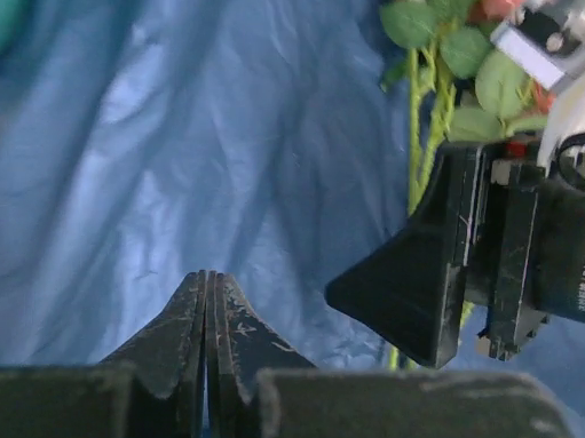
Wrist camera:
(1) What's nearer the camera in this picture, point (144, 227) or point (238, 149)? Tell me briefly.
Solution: Point (144, 227), it seems.
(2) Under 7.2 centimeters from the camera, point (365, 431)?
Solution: Yep
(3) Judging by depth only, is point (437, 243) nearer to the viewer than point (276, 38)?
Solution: Yep
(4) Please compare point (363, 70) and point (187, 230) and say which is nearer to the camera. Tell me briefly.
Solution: Looks like point (187, 230).
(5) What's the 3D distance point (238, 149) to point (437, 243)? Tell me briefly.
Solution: 11.8 centimeters
